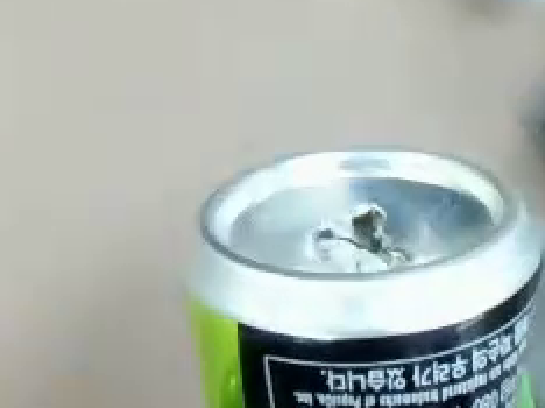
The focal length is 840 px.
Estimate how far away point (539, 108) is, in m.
0.451
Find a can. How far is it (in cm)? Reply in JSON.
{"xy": [366, 280], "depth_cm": 10.0}
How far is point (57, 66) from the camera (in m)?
0.390
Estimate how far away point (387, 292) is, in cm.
10.0
